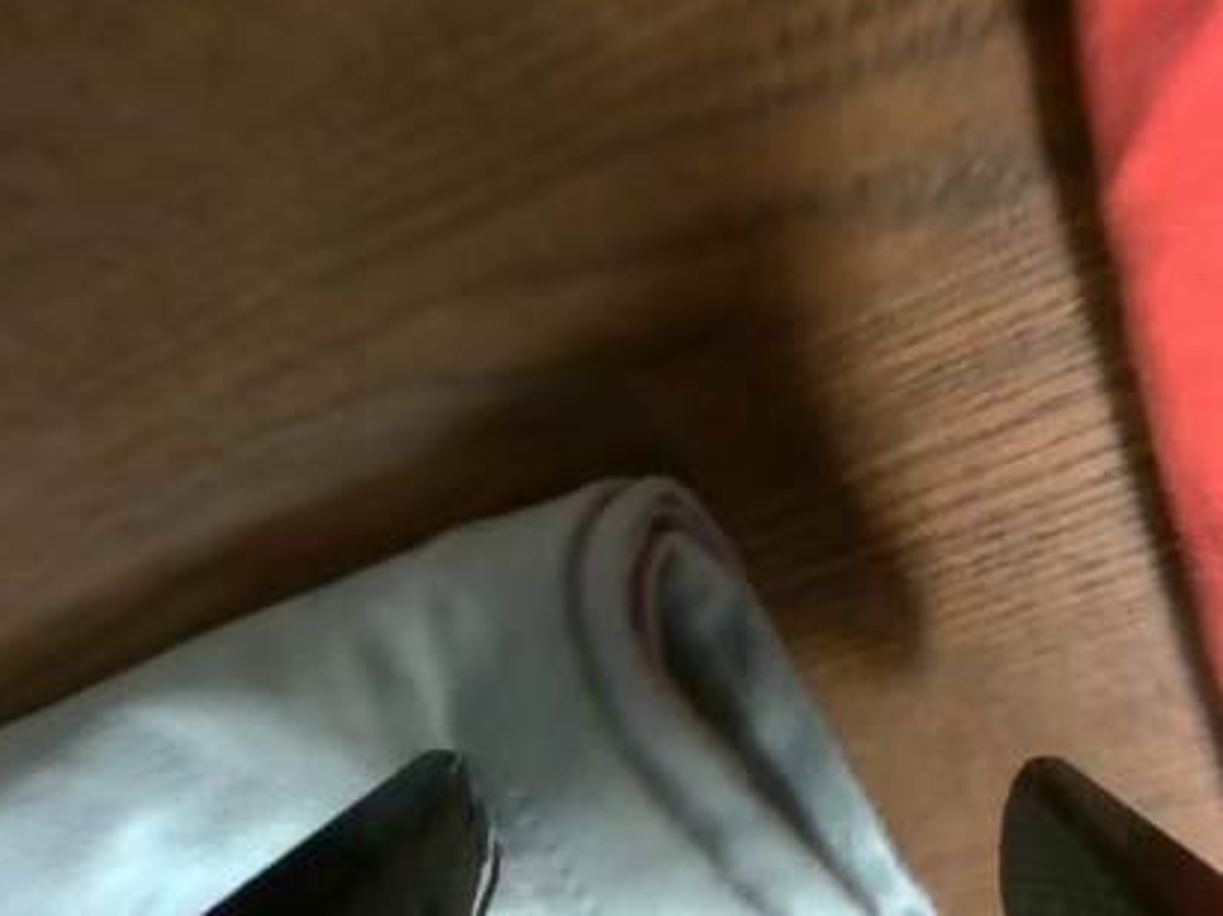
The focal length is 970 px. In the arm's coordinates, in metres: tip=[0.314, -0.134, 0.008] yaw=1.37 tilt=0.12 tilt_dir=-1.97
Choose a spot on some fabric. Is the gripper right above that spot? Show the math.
Fabric: pixel (551, 646)
Going straight down, the gripper lands at: (737, 795)
Error right in the picture ≈ -0.018 m
Error up in the picture ≈ 0.016 m
Picture right, in the arm's axes = (cos(yaw), sin(yaw)) = (cos(1.37), sin(1.37)) = (0.199, 0.980)
Picture up, in the arm's axes = (-sin(yaw), cos(yaw)) = (-0.980, 0.199)
Move = error right × picture right + error up × picture up = -0.018 × (0.199, 0.980) + 0.016 × (-0.980, 0.199) = (-0.019, -0.014) m
New position = tip + move = (0.314, -0.134) + (-0.019, -0.014) = (0.295, -0.148) m
Length of the move = √((-0.019)² + (-0.014)²) = 0.024 m
Lined up (within 0.02 m)? 0.024 ≥ 0.02, so no
